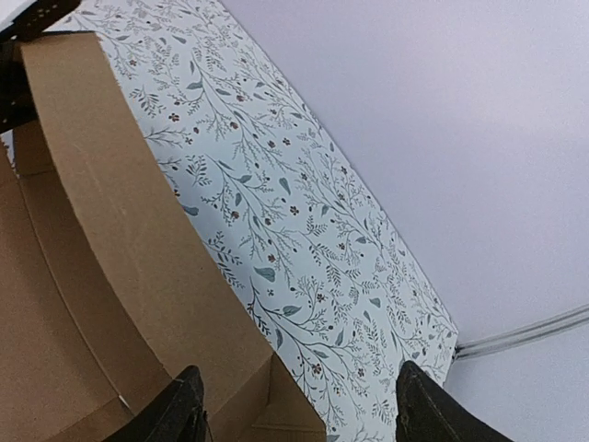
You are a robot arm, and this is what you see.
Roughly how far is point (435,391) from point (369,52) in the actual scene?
approx 60.9cm
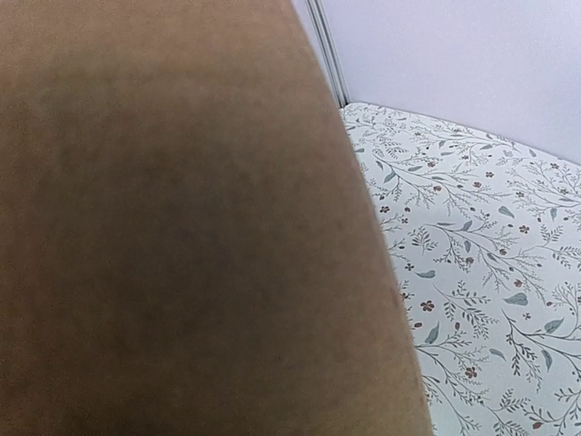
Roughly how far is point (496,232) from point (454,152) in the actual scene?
approx 22.6cm
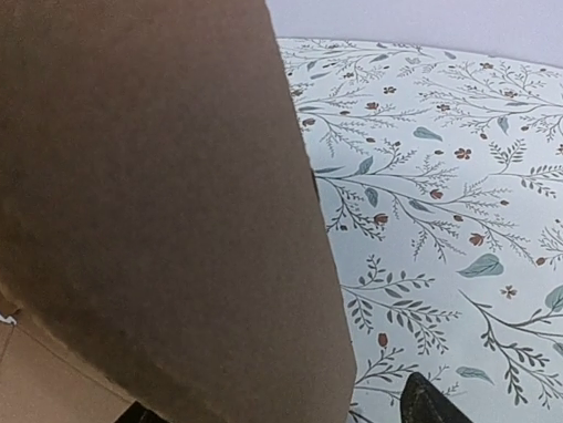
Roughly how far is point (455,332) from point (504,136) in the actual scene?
approx 21.4cm
